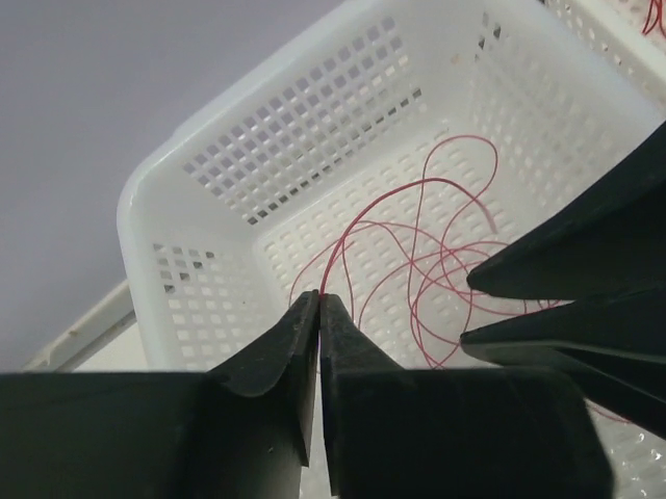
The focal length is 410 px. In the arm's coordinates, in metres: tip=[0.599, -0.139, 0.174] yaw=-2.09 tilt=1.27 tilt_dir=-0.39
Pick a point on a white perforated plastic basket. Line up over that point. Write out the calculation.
White perforated plastic basket: pixel (334, 124)
Spot straight below the gripper: (407, 345)
Offset right in the picture ≈ -0.028 m
Offset up in the picture ≈ 0.146 m
Picture right, in the arm's axes = (cos(yaw), sin(yaw)) = (cos(-2.09), sin(-2.09)) = (-0.496, -0.868)
Picture up, in the arm's axes = (-sin(yaw), cos(yaw)) = (0.868, -0.496)
Move = offset right × picture right + offset up × picture up = -0.028 × (-0.496, -0.868) + 0.146 × (0.868, -0.496) = (0.141, -0.048) m
Goal = tip + move = (0.599, -0.139) + (0.141, -0.048) = (0.740, -0.187) m
Length of the move = √(0.141² + (-0.048)²) = 0.149 m
Lined up before moving (within 0.02 m)? 0.149 ≥ 0.02, so no
